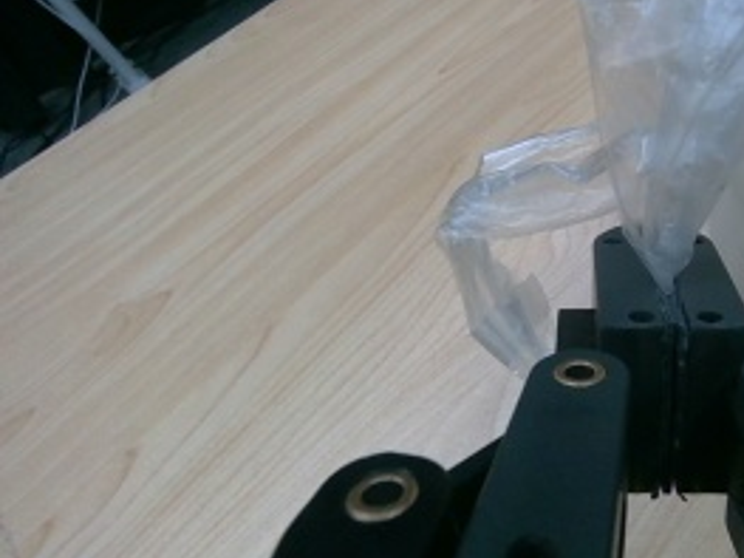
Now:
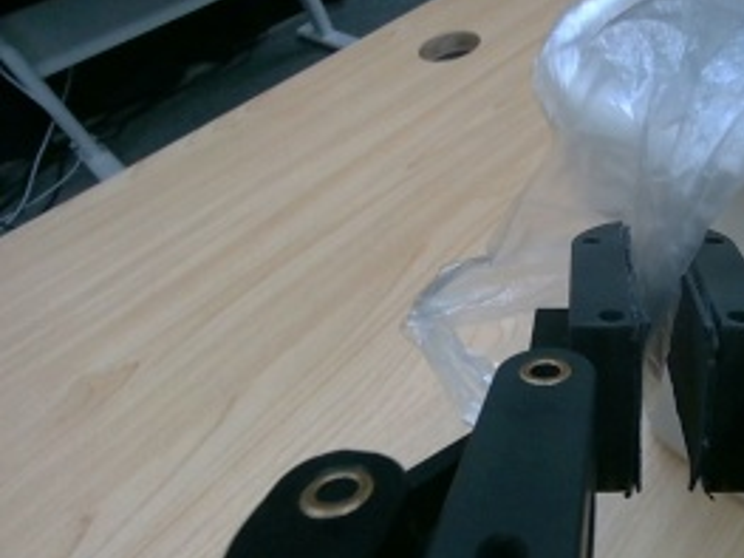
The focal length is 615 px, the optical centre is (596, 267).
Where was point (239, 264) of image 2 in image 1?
[267, 184]
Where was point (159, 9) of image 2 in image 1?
out of view
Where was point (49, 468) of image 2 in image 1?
[93, 399]
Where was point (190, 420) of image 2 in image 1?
[227, 350]
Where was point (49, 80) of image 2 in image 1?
[80, 2]
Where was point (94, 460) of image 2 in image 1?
[135, 391]
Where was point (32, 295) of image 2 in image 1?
[63, 221]
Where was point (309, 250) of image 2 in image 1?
[340, 166]
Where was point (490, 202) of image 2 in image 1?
[533, 107]
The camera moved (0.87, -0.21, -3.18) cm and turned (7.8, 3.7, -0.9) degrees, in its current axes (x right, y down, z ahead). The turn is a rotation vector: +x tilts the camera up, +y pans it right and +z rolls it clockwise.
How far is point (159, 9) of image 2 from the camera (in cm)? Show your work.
Same point in image 1: out of view, so can't triangulate
Depth ≈ 157.9 cm
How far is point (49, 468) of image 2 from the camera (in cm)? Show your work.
Same point in image 1: (93, 399)
Lens distortion: small
With the camera's turn undone = (93, 399) rotated by (-7.8, -3.7, 0.9) degrees = (-3, 491)
Disparity in x = -3 - 49 = -52 px
Pixels from centre = -3 - 596 = -599 px
Depth = (focal length · move right - pixels from centre · move ahead) / disparity = (615 · 0.87 - (-599) · (-3.18)) / (-52) = (535.05 - 1904.82) / (-52) = -1369.77 / (-52) = 26.3 cm
